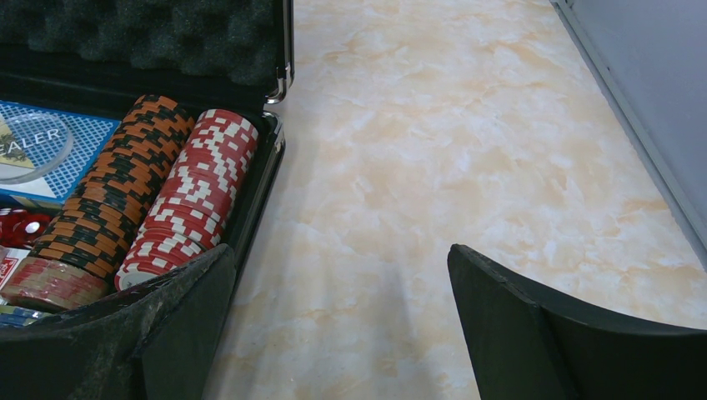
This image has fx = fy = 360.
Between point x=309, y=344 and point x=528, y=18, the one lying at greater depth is point x=528, y=18.
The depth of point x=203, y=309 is 11.5 centimeters.
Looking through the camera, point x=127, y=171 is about 19.0 centimeters away.
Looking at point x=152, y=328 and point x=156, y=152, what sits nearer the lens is point x=152, y=328.
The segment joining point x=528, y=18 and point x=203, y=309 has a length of 41.3 centimeters.
